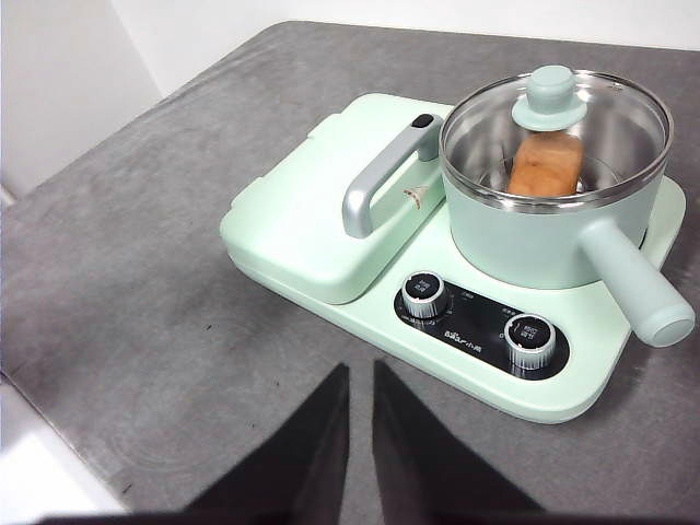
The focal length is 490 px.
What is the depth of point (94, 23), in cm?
135.0
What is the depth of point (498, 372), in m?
0.34
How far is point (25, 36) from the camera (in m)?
1.24
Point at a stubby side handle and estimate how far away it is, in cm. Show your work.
Position in the image: (634, 288)
Opposite edges: (591, 225), (678, 340)
Size in the image = √((678 - 591)² + (340 - 225)²) = 144 px
Actual size ≈ 8.5 cm
Distance = focal length × actual size / size in the image = 490 × 8.5 / 144 = 28.9 cm
